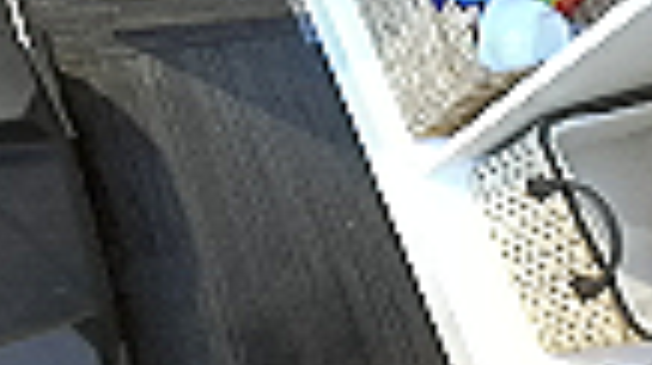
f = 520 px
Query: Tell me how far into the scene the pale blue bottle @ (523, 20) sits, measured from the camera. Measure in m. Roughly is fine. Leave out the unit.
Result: 0.77
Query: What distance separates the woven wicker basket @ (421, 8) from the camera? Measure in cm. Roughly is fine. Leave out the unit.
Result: 70
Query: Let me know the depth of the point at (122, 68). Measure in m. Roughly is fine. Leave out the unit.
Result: 0.80
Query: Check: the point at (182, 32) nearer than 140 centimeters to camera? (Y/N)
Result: Y
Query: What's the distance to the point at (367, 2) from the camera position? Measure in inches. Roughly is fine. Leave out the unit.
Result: 32
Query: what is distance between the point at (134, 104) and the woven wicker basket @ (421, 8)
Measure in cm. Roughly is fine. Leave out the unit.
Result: 44
